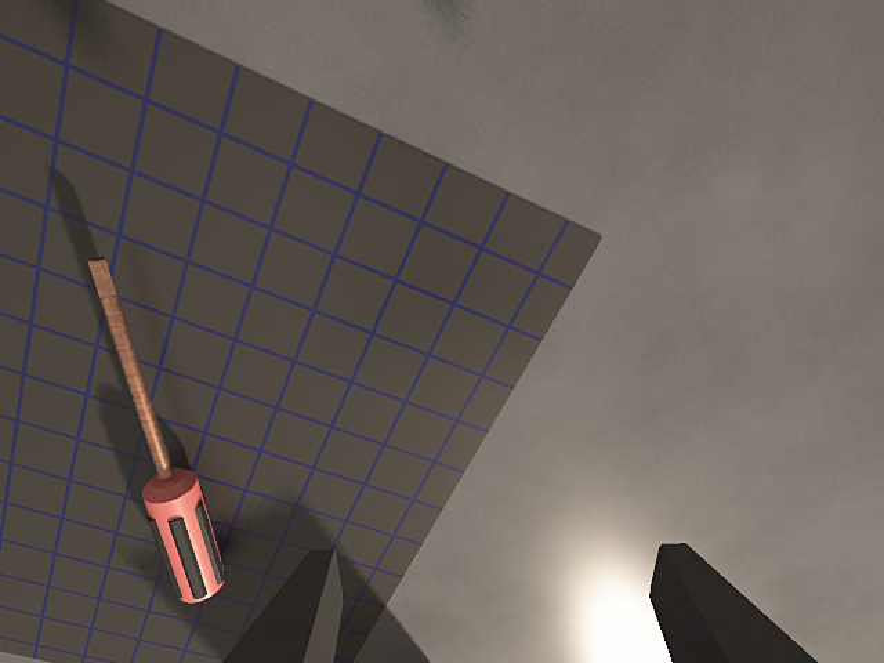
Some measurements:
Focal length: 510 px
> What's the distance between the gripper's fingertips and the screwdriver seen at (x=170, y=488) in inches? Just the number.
4.0
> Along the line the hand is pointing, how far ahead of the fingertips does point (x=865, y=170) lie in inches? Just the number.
2.4
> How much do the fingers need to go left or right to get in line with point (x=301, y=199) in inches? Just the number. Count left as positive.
1.9
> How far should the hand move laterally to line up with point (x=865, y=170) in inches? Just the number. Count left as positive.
-3.9
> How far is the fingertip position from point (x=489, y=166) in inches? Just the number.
3.8
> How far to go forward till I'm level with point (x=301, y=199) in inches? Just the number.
2.2
